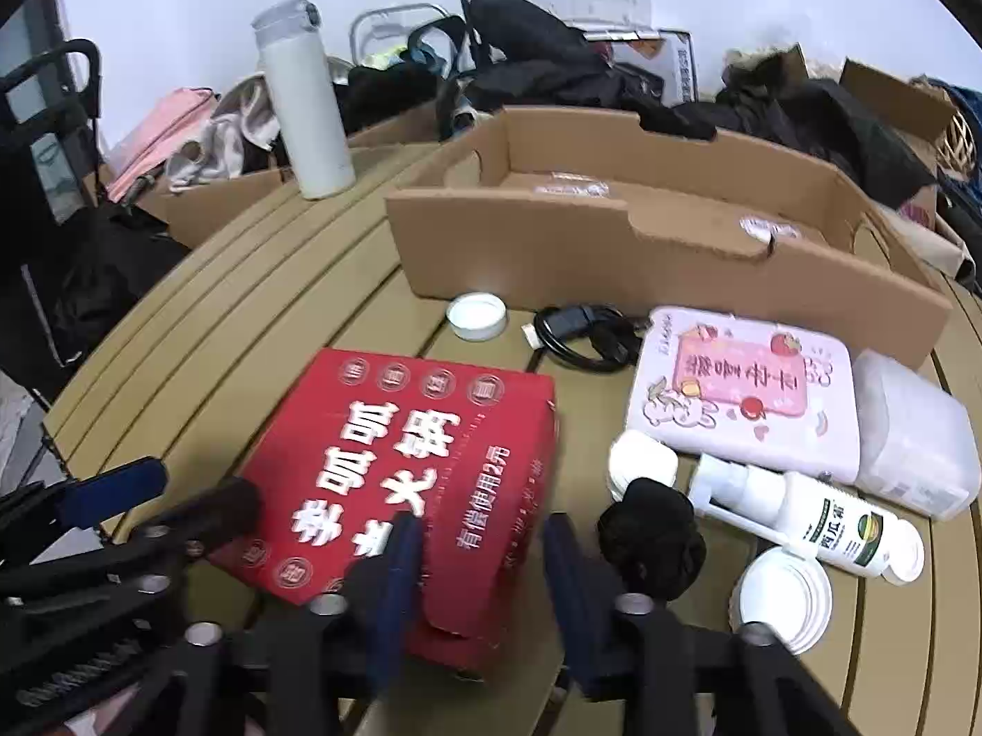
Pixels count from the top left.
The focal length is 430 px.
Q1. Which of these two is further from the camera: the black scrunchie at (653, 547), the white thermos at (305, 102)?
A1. white thermos

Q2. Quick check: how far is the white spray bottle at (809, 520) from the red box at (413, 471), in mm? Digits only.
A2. 141

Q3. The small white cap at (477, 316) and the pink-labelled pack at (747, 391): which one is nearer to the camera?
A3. pink-labelled pack

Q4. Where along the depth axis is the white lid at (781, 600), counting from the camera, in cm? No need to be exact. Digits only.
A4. 11

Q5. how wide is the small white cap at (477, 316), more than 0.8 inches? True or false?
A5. True

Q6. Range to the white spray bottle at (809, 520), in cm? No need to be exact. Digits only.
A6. 12

